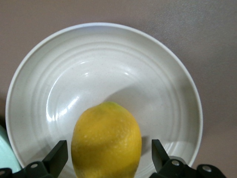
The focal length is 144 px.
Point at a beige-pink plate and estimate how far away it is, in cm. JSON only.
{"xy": [104, 66], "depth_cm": 14.9}
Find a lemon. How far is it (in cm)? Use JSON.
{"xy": [106, 144], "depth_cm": 10.3}
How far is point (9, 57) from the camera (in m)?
0.17
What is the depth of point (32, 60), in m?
0.14
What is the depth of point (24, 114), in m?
0.15
